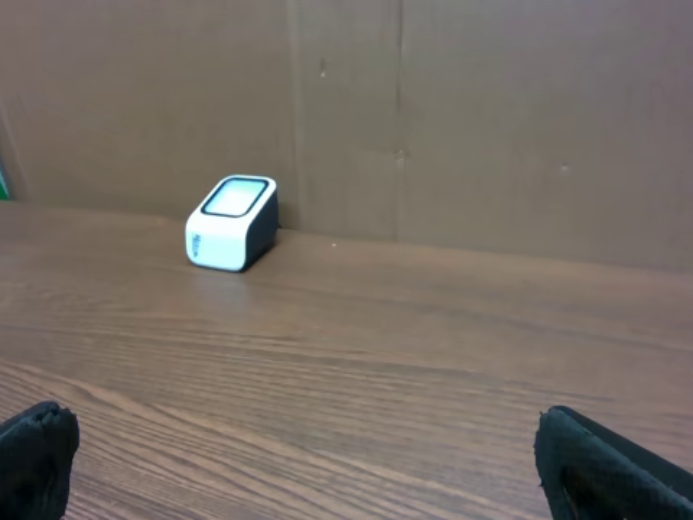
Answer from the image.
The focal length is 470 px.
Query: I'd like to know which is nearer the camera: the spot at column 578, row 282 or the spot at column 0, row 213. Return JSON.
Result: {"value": "spot at column 578, row 282"}
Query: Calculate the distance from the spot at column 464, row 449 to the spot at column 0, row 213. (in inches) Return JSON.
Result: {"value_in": 35.5}
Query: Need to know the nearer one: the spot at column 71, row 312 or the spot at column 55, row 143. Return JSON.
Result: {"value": "spot at column 71, row 312"}
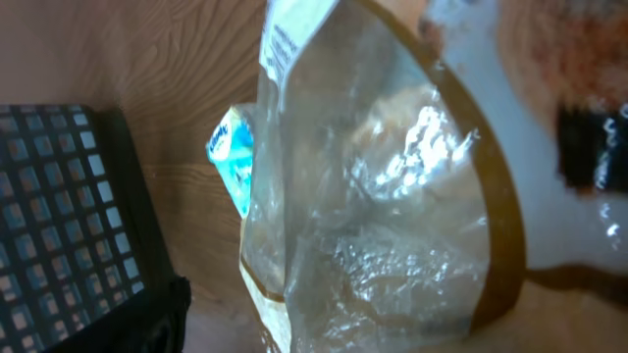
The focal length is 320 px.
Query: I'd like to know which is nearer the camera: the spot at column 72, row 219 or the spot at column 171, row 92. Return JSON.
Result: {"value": "spot at column 171, row 92"}
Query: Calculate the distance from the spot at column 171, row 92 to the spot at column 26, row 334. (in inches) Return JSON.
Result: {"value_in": 12.1}
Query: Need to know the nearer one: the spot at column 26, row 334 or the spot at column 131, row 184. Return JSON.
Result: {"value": "spot at column 26, row 334"}
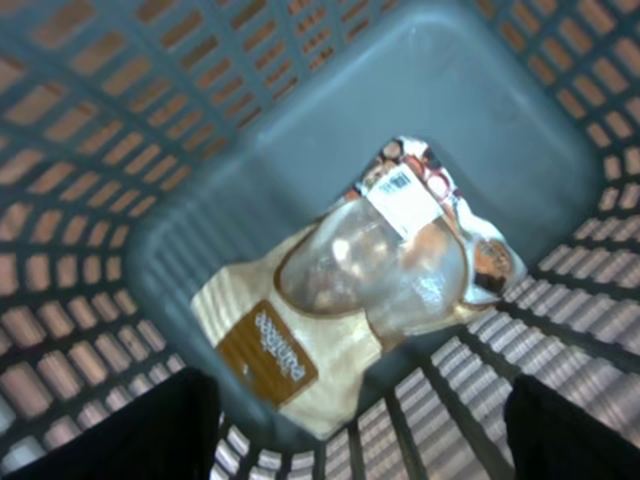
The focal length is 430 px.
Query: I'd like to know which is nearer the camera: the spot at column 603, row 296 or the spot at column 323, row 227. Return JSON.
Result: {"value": "spot at column 603, row 296"}
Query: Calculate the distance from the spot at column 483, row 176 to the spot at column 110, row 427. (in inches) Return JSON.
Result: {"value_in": 13.0}
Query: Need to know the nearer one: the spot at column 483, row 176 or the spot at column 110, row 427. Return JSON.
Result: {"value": "spot at column 110, row 427"}
